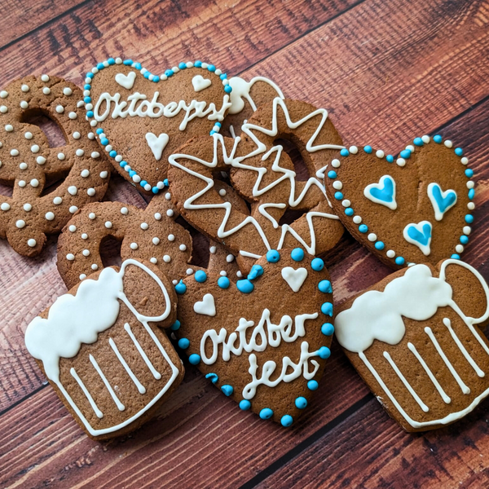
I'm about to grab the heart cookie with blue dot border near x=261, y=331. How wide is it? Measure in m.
approx. 0.08 metres
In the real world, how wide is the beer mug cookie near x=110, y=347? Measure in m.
approx. 0.07 metres
